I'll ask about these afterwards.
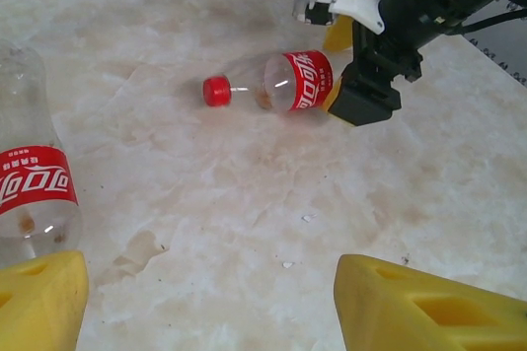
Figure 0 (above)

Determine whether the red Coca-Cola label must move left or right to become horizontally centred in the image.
right
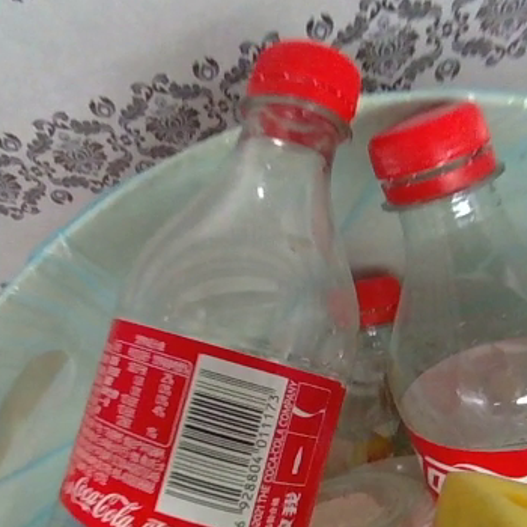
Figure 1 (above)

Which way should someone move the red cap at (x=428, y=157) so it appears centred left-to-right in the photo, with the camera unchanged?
left
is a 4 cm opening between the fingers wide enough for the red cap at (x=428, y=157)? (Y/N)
Y.
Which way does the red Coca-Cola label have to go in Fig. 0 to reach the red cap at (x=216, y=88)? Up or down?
up
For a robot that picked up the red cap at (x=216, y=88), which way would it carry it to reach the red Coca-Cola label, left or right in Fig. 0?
left
